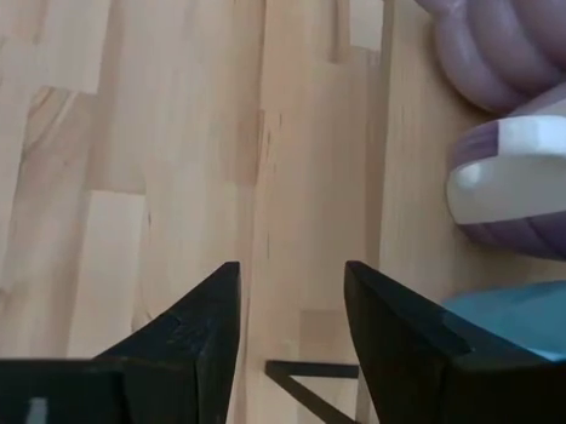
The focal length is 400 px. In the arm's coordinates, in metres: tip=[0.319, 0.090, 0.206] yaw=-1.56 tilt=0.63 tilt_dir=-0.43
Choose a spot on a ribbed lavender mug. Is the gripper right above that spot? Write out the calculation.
Ribbed lavender mug: pixel (522, 36)
Going straight down, the gripper lands at: (191, 285)
Offset right in the picture ≈ 0.128 m
Offset up in the picture ≈ 0.117 m
Picture right, in the arm's axes = (cos(yaw), sin(yaw)) = (cos(-1.56), sin(-1.56)) = (0.011, -1.000)
Picture up, in the arm's axes = (-sin(yaw), cos(yaw)) = (1.000, 0.011)
Move = offset right × picture right + offset up × picture up = 0.128 × (0.011, -1.000) + 0.117 × (1.000, 0.011) = (0.118, -0.127) m
New position = tip + move = (0.319, 0.090) + (0.118, -0.127) = (0.437, -0.037) m
Distance to move = √(0.118² + (-0.127)²) = 0.173 m
Lined up (within 0.02 m)? 0.173 ≥ 0.02, so no
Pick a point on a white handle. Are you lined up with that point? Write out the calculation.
White handle: pixel (533, 135)
Going straight down, the gripper lands at: (191, 285)
Offset right in the picture ≈ 0.093 m
Offset up in the picture ≈ 0.052 m
Picture right, in the arm's axes = (cos(yaw), sin(yaw)) = (cos(-1.56), sin(-1.56)) = (0.011, -1.000)
Picture up, in the arm's axes = (-sin(yaw), cos(yaw)) = (1.000, 0.011)
Move = offset right × picture right + offset up × picture up = 0.093 × (0.011, -1.000) + 0.052 × (1.000, 0.011) = (0.053, -0.092) m
New position = tip + move = (0.319, 0.090) + (0.053, -0.092) = (0.372, -0.002) m
Distance to move = √(0.053² + (-0.092)²) = 0.106 m
Lined up (within 0.02 m)? 0.106 ≥ 0.02, so no
